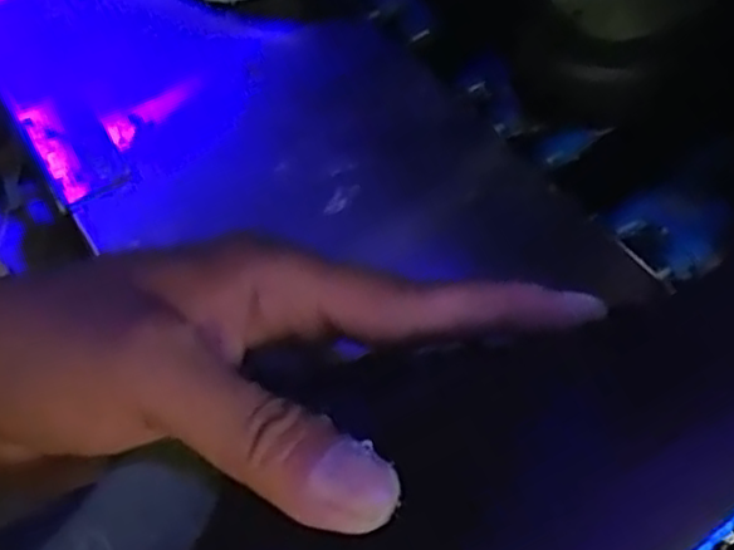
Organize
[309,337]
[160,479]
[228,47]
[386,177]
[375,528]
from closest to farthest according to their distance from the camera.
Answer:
[375,528] → [160,479] → [309,337] → [386,177] → [228,47]

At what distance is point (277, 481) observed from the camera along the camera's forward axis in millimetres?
198

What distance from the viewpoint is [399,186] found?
52.8cm

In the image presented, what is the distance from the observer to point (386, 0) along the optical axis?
637mm

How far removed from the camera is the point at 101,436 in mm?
214

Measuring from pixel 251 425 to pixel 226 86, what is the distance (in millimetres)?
519

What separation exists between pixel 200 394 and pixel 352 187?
0.332 m

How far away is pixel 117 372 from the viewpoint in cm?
19.7

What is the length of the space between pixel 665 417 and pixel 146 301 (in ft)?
0.398

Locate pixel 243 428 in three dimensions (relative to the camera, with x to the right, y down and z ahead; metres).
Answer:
(-0.028, 0.034, 0.196)

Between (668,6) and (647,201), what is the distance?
115mm

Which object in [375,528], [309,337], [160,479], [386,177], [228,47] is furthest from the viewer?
[228,47]

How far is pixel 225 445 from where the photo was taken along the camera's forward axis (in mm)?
198

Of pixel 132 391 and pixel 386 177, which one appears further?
pixel 386 177

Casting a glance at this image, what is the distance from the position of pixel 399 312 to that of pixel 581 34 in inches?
13.50

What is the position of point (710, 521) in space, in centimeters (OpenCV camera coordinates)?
(6.5, 4.7, 17.6)

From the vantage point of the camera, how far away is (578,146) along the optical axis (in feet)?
1.884

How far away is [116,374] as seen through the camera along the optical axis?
0.649ft

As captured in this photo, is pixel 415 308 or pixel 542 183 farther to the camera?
pixel 542 183

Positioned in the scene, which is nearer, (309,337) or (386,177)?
(309,337)

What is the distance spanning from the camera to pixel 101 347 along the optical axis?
7.91 inches

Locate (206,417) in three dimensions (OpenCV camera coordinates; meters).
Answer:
(-0.036, 0.032, 0.196)

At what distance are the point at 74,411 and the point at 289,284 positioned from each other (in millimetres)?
64
